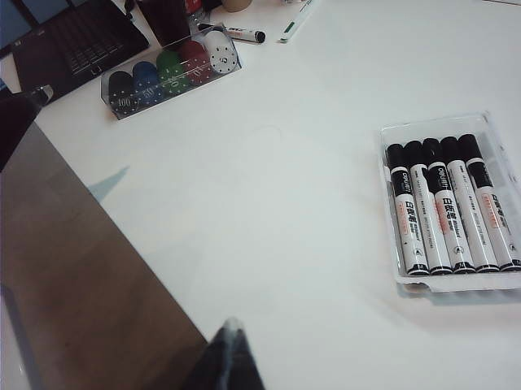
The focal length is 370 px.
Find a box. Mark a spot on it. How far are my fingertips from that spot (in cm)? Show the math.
Where the fingertips would meet: at (230, 337), depth ≈ 9.6 cm
Box: at (165, 73), depth ≈ 53.3 cm
Forward = object depth - fingertip depth = 53.3 - 9.6 = 43.7 cm
Right of the fingertips ≈ -13.4 cm
Down from the fingertips ≈ -21.0 cm
Straight-line distance = √(forward² + right² + down²) = √(43.7² + (-13.4)² + (-21.0)²) = 50.3 cm
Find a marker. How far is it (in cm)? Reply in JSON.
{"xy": [505, 248], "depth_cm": 26.9}
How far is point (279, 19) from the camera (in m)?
0.622
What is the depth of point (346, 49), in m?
0.514
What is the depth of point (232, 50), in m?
0.534
